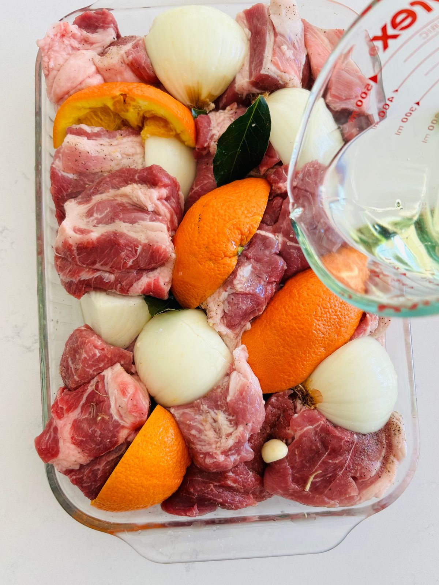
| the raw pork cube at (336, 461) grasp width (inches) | 2.3 |
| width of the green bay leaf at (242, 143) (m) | 0.027 |
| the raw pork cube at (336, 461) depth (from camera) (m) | 0.442 |
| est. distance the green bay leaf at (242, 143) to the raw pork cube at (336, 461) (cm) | 19.7 |
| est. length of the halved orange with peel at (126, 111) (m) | 0.079 |
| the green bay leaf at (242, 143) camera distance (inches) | 17.1 |
